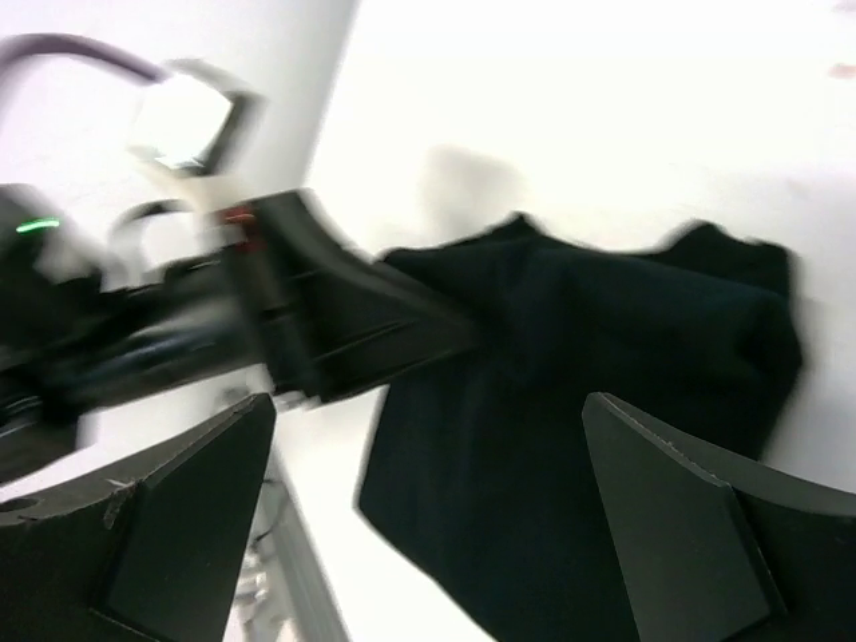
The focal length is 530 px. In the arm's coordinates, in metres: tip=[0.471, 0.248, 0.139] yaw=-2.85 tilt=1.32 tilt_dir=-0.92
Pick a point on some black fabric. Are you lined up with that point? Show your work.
Black fabric: pixel (479, 487)
Where the gripper would land if lowered straight down: (699, 430)
Offset right in the image ≈ -0.119 m
Offset up in the image ≈ -0.024 m
Image right, in the arm's axes = (cos(yaw), sin(yaw)) = (cos(-2.85), sin(-2.85)) = (-0.958, -0.287)
Image up, in the arm's axes = (-sin(yaw), cos(yaw)) = (0.287, -0.958)
Move = offset right × image right + offset up × image up = -0.119 × (-0.958, -0.287) + (-0.024) × (0.287, -0.958) = (0.107, 0.057) m
New position = tip + move = (0.471, 0.248) + (0.107, 0.057) = (0.578, 0.305) m
Distance to move = √(0.107² + 0.057²) = 0.121 m
Lined up (within 0.02 m)? 0.121 ≥ 0.02, so no
